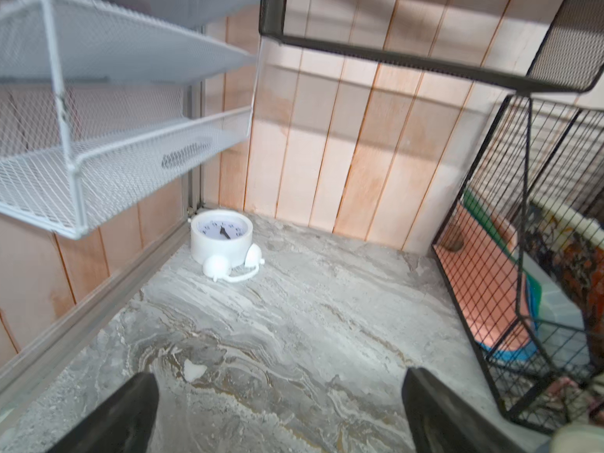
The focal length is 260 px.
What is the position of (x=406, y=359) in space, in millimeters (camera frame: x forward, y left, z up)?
(287, -110, -133)

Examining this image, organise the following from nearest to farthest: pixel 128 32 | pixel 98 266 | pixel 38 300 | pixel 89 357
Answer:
pixel 128 32, pixel 89 357, pixel 38 300, pixel 98 266

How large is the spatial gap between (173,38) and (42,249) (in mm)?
237

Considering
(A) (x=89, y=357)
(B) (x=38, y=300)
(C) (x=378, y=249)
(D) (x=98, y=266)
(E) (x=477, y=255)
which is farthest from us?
(C) (x=378, y=249)

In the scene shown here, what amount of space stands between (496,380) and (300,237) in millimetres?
292

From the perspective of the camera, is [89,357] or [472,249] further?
[472,249]

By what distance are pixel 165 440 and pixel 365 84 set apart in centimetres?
47.5

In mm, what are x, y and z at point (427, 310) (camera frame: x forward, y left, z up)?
(361, -164, -104)

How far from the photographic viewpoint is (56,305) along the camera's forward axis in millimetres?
273

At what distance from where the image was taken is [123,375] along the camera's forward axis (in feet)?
0.681

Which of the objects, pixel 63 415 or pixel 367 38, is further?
pixel 367 38

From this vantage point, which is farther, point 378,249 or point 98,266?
point 378,249

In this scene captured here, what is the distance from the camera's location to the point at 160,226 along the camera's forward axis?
0.407 meters

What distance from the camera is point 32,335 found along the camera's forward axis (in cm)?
25.1

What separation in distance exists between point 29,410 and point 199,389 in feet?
0.394

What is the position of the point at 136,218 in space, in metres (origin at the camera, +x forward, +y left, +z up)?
(0.357, 0.239, 0.010)

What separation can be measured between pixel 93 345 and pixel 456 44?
0.549 m

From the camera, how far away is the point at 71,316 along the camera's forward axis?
27.6 cm

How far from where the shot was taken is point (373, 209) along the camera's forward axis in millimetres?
501

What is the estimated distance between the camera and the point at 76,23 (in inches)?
4.65

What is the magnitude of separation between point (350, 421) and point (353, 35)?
0.443 meters

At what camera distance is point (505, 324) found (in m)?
0.292

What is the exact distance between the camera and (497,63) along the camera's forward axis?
388 mm
